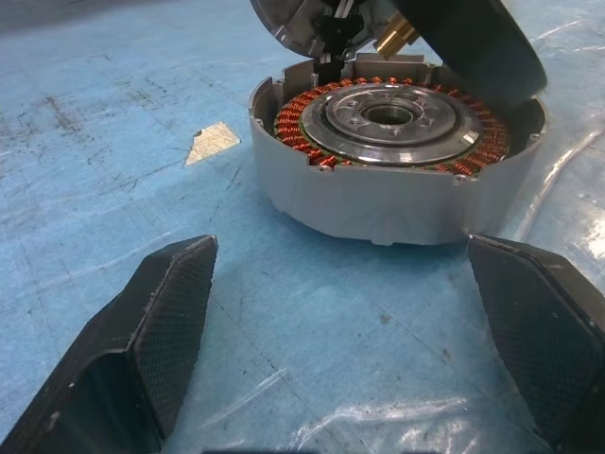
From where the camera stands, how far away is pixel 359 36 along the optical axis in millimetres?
146

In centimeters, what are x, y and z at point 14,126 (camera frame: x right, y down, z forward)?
(-15.0, -5.2, 19.3)

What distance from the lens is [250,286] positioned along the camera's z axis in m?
0.11

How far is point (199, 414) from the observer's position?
0.09 meters

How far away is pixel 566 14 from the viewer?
0.30 m

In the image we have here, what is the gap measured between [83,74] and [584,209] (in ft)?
0.92

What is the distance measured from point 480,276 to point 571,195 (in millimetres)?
75

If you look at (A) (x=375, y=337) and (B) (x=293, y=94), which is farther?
(B) (x=293, y=94)

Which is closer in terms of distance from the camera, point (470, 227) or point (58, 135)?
point (470, 227)

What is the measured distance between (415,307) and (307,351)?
33 mm

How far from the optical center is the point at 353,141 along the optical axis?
115 mm

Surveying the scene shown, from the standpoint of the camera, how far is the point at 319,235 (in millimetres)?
126

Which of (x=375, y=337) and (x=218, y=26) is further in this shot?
(x=218, y=26)

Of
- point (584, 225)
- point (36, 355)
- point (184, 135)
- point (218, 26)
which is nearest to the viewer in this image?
point (36, 355)

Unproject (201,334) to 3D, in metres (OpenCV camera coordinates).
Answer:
(-0.027, 0.029, 0.101)

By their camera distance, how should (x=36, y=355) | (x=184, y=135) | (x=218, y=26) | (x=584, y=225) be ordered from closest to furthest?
1. (x=36, y=355)
2. (x=584, y=225)
3. (x=184, y=135)
4. (x=218, y=26)

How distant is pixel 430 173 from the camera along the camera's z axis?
86 mm

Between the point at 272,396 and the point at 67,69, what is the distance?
264mm

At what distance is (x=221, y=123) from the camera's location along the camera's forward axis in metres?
0.18

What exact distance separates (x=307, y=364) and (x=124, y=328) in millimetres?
48

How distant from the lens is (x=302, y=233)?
127 mm

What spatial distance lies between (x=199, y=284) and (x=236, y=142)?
9.5 centimetres

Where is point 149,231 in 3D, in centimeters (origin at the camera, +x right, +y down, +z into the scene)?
(-5.4, 0.2, 13.1)
